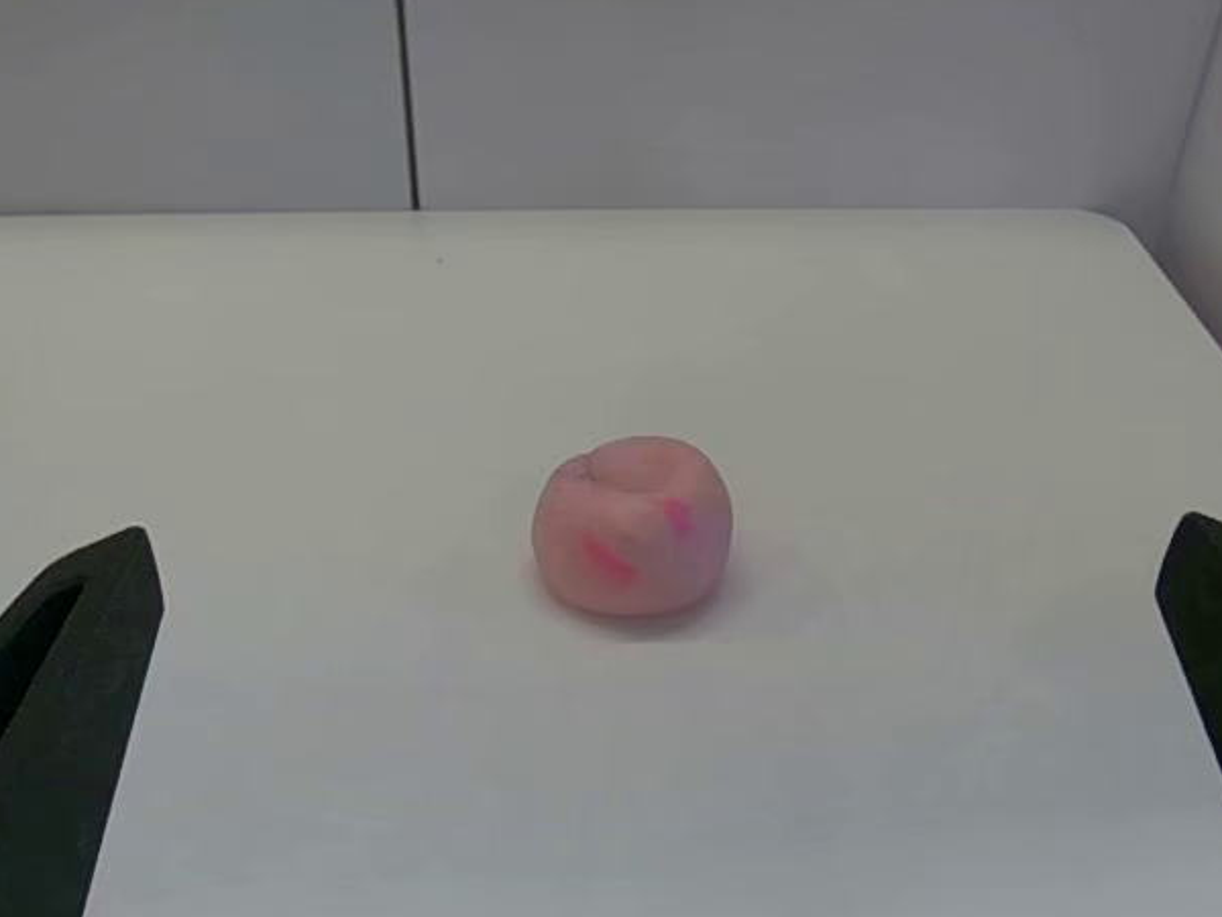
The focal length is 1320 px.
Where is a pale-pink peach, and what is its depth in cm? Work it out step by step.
Position in the image: (638, 502)
Edge pixels: (532, 526), (730, 526)
Apparent span = 730 - 532 = 198 px
Actual span ~ 6.1 cm
Depth = focal length * actual span / apparent span = 1320 * 6.1 / 198 = 40.7 cm
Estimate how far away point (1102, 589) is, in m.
0.427
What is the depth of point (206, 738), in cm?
38.5
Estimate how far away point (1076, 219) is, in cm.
65.2
